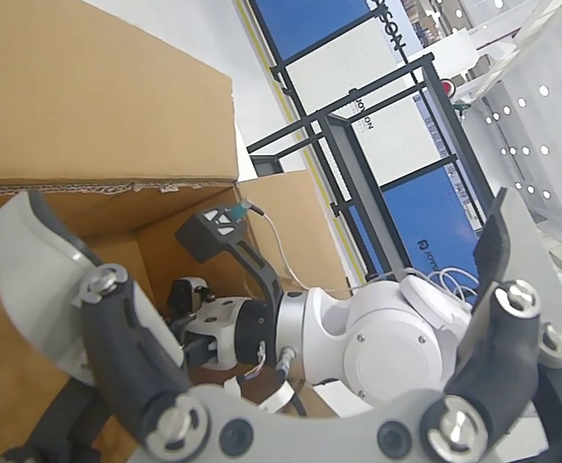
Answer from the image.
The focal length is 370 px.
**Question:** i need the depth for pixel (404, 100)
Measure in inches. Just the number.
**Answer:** 113.2

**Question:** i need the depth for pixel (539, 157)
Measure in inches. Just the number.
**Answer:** 216.1

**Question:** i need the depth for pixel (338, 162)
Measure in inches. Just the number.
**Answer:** 43.0

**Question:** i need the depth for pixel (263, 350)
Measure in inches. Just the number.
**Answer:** 12.8

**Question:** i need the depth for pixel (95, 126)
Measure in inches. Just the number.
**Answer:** 9.6

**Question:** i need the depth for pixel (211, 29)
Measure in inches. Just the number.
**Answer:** 95.2

